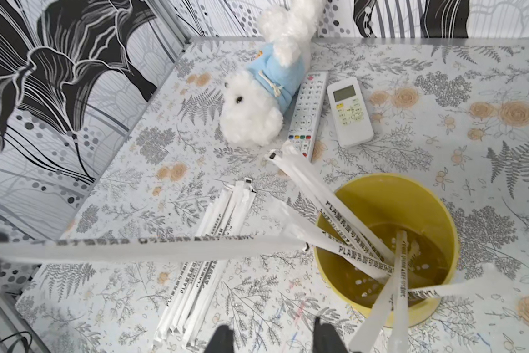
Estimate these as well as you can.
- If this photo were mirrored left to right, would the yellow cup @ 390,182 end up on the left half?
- yes
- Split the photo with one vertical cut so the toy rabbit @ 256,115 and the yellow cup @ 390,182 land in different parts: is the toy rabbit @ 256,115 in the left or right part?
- left
